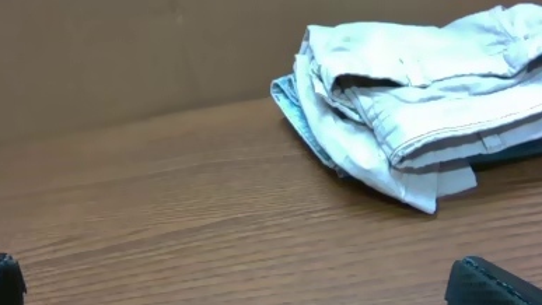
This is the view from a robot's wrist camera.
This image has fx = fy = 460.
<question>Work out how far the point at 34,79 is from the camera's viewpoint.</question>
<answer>The z-distance from the camera to the point at 34,79 is 23.9 in.</answer>
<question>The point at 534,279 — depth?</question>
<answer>The scene depth at the point at 534,279 is 12.4 in.</answer>
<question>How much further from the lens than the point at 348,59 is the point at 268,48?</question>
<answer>Measured from the camera, the point at 268,48 sits behind the point at 348,59 by 7.3 in.</answer>
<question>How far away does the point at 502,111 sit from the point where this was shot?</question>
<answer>The camera sees the point at 502,111 at a depth of 14.1 in.</answer>
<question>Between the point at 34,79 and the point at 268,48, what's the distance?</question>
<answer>The distance separating the point at 34,79 and the point at 268,48 is roughly 13.1 in.</answer>
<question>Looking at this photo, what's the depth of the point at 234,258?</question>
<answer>The point at 234,258 is at a depth of 14.7 in.</answer>
